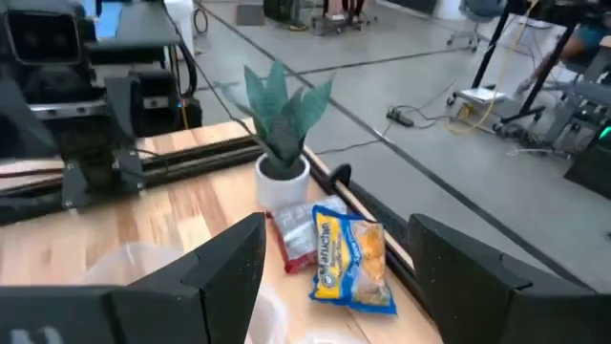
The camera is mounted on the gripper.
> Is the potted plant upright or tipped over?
Upright
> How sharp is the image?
The image is somewhat blurry, with soft detail throughout.
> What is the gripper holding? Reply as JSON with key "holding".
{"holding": null}
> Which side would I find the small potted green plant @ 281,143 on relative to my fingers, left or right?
left
